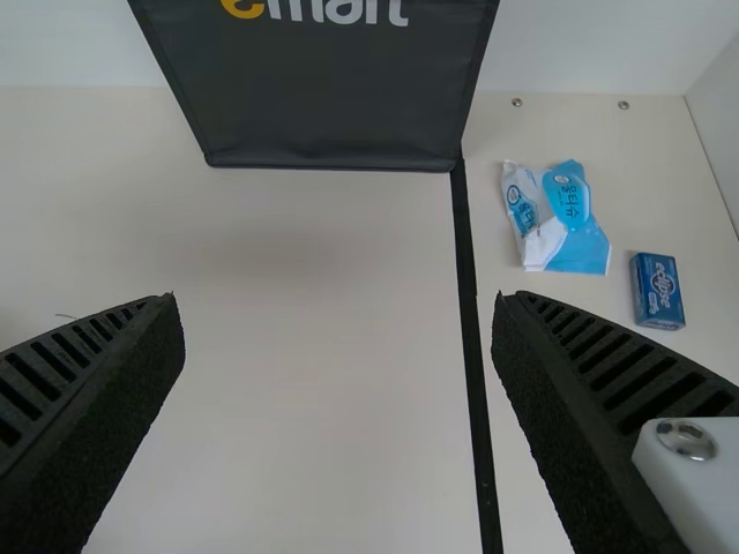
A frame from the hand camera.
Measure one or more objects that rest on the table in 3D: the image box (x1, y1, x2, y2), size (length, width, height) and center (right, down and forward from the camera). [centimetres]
1. blue white plastic packet: [501, 159, 611, 275], [13.8, 8.5, 6.7], [19.1, -6.8, 47.6] cm
2. blue gum pack: [630, 253, 686, 330], [7.9, 4.4, 2.0], [29.4, 1.7, 46.4] cm

